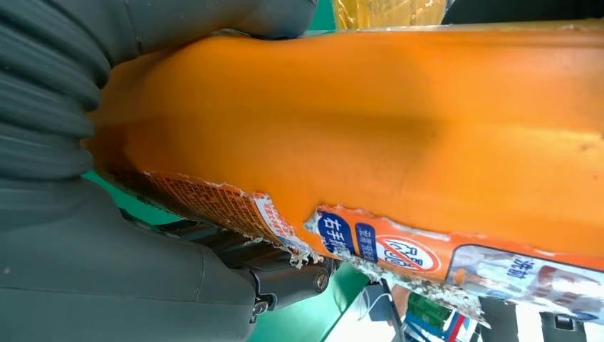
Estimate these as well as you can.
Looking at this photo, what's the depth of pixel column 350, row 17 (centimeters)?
36.1 centimeters
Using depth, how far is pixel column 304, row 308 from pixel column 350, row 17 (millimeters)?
489 millimeters
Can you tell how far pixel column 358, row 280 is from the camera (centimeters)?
71.3 centimeters
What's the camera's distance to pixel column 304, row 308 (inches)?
22.6 inches
